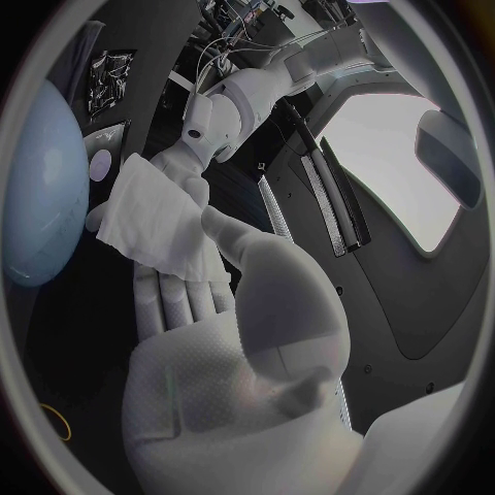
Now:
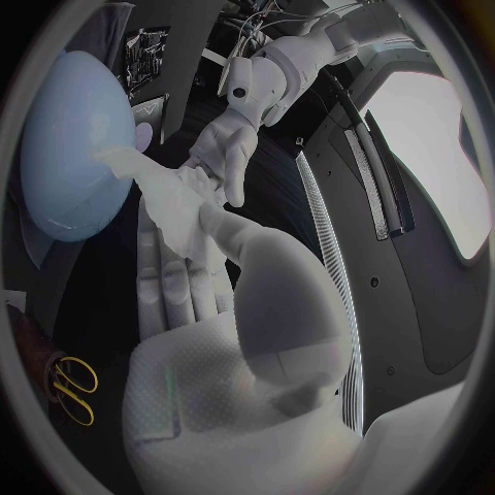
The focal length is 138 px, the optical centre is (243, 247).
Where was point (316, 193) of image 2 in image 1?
[278, 215]
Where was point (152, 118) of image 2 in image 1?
[111, 144]
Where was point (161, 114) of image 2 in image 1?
[121, 141]
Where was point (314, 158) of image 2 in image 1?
[275, 181]
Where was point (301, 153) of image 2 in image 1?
[263, 177]
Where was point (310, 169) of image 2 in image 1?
[272, 192]
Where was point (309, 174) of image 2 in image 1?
[271, 197]
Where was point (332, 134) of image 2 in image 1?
[291, 159]
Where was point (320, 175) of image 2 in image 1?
[280, 198]
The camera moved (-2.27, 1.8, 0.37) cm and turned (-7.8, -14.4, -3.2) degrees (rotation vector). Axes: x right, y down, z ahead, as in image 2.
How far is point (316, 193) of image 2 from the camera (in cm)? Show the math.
Match in image 1: (278, 215)
Lens distortion: too large to triangulate
Depth by eye ~ 184.8 cm
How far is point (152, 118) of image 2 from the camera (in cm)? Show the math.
Match in image 1: (111, 144)
Lens distortion: too large to triangulate
Depth by eye ~ 29.5 cm
